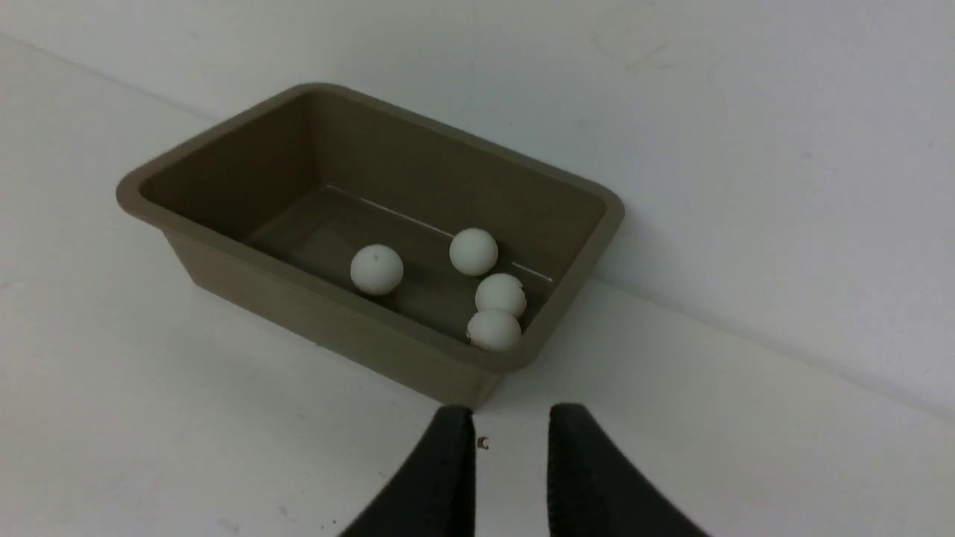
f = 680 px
The ball at (376, 263) is approximately 4.0 centimeters in width.
The depth of the ball at (376, 263) is 51.1 centimeters.
